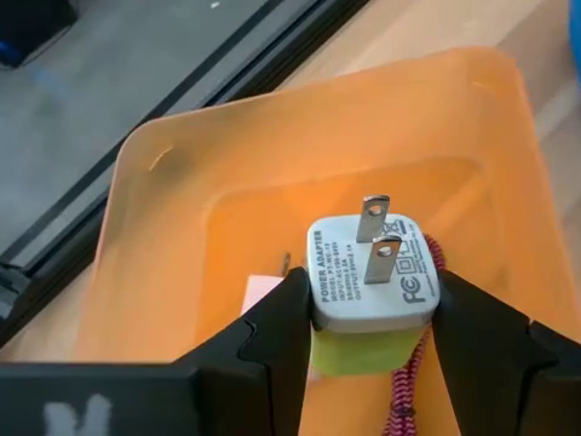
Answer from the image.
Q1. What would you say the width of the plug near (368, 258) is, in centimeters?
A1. Somewhere near 3.0 cm.

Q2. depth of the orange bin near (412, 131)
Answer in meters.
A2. Estimated at 0.196 m.

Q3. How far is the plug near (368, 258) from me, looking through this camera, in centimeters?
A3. I'd estimate 9.0 cm.

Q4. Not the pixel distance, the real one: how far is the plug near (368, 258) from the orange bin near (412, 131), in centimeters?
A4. Somewhere around 12.3 cm.

